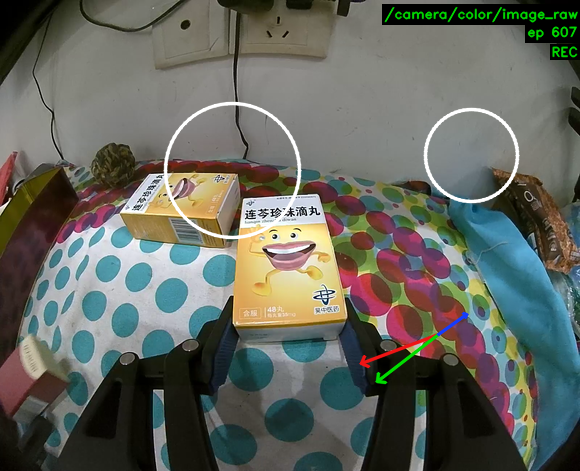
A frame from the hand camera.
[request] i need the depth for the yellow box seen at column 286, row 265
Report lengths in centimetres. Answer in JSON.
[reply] {"answer_cm": 11.0}
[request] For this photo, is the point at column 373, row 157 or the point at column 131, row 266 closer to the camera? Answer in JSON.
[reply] {"answer": "point at column 131, row 266"}
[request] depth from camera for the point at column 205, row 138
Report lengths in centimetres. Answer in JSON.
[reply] {"answer_cm": 21.1}
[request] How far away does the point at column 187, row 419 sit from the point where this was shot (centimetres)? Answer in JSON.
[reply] {"answer_cm": 4.2}
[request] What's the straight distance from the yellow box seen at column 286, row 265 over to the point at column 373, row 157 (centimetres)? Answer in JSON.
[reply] {"answer_cm": 16.1}
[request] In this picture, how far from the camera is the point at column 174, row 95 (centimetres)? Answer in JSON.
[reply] {"answer_cm": 17.0}
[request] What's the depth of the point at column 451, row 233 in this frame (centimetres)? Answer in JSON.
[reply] {"answer_cm": 17.5}
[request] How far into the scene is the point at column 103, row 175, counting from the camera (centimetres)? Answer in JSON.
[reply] {"answer_cm": 16.8}
